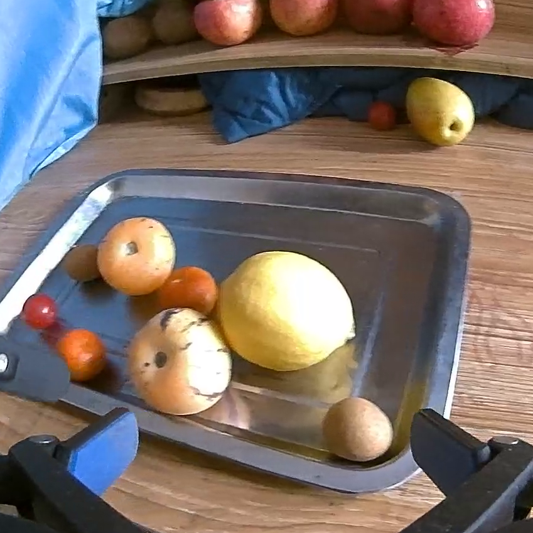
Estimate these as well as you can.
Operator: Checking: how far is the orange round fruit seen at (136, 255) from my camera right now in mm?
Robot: 271 millimetres
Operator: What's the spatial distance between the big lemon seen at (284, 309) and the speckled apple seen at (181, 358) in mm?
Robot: 50 millimetres
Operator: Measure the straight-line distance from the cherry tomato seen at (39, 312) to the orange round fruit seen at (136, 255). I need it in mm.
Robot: 79 millimetres
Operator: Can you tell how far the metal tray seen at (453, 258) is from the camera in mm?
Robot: 250 millimetres
